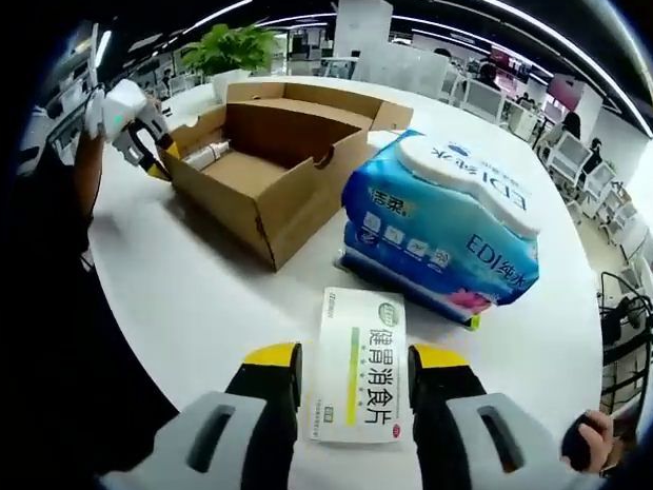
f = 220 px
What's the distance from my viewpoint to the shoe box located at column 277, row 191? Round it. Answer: About 0.16 m.
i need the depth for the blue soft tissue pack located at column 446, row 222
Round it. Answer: About 0.12 m.
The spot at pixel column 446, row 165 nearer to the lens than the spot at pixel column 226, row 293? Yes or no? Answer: Yes.
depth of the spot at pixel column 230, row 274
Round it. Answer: About 0.21 m.
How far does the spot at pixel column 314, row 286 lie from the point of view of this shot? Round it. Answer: About 0.20 m.
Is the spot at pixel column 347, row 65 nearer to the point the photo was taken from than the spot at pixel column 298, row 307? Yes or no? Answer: No.
